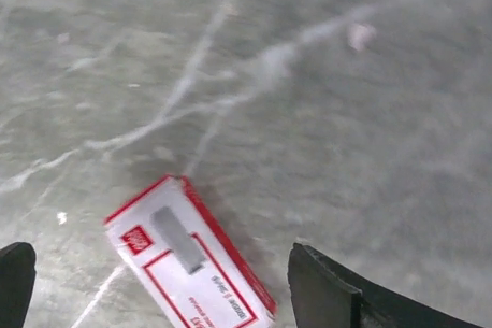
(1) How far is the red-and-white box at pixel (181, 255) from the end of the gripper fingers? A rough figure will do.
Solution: 4 cm
